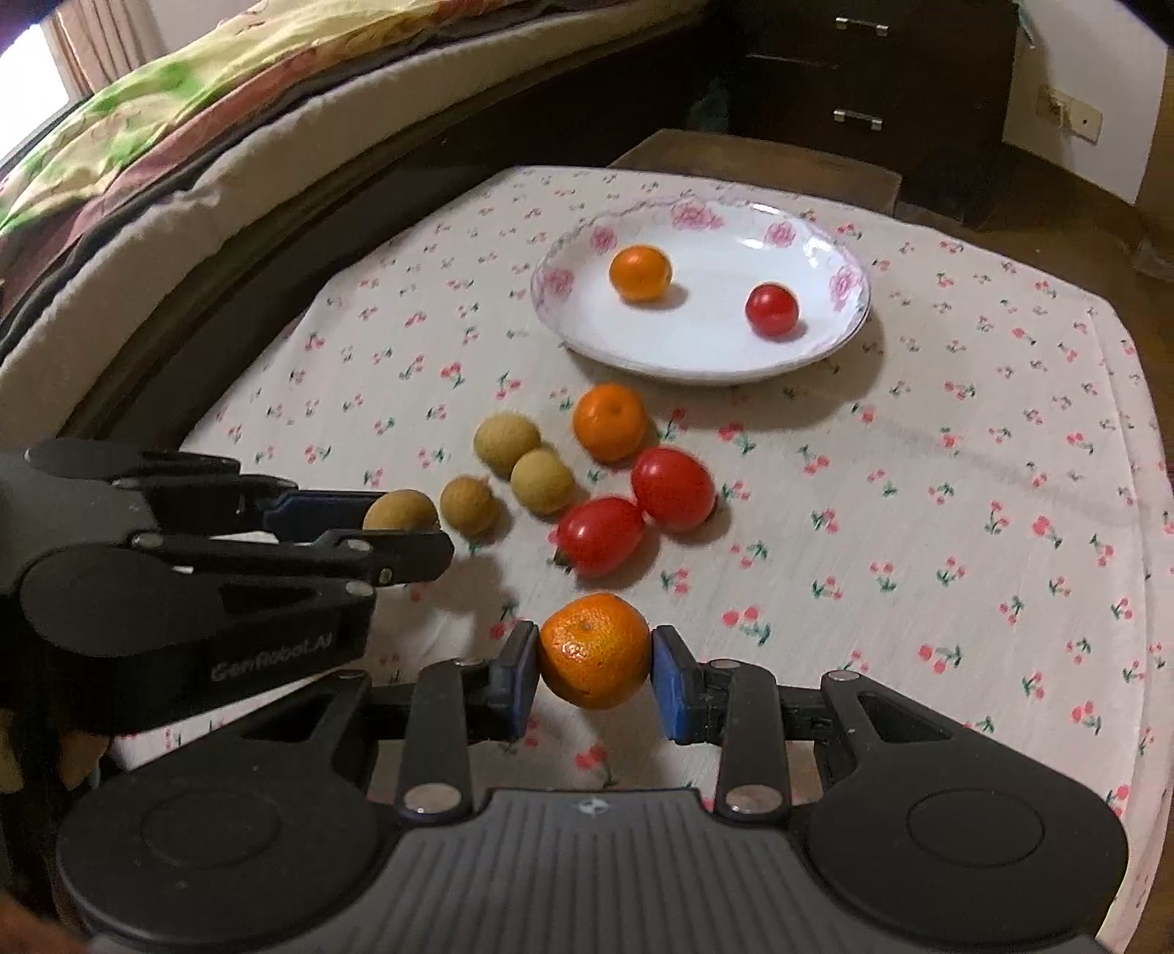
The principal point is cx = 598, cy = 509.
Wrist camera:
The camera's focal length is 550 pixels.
Q: Relative to the camera, what is the 3D location of the mandarin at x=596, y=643? Give three values in cm along the axes x right, y down, z forward.
A: (0.1, 3.3, 13.4)
